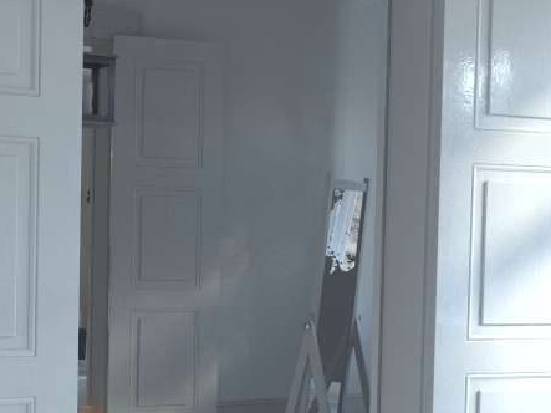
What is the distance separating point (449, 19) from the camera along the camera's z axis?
3757mm

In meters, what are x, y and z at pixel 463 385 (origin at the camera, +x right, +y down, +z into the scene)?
(0.64, 0.61, 3.76)

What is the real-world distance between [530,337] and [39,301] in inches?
69.5

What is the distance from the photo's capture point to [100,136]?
21.5ft

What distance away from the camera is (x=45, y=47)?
305cm

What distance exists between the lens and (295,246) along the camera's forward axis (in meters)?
7.05

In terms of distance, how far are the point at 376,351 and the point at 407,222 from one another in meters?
0.50

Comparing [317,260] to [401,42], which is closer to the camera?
[401,42]

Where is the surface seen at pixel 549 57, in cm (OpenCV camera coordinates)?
(94, -51, 389)

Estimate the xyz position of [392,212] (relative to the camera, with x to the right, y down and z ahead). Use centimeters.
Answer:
(42, 2, 397)

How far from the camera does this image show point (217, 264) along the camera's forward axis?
6.58 m

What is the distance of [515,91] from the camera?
384 centimetres

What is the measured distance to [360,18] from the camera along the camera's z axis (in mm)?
7304

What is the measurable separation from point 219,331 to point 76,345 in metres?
3.72

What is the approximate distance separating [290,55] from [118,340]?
2112 mm

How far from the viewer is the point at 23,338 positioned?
119 inches

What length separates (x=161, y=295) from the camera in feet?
21.2

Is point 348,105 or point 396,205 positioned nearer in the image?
point 396,205

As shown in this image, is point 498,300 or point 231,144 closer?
point 498,300

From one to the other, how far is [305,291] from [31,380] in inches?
164

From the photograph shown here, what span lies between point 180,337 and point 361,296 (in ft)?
4.59

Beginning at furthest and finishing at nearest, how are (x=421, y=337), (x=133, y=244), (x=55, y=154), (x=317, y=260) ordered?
1. (x=133, y=244)
2. (x=317, y=260)
3. (x=421, y=337)
4. (x=55, y=154)

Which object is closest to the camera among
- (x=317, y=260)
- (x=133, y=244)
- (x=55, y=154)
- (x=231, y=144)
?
(x=55, y=154)
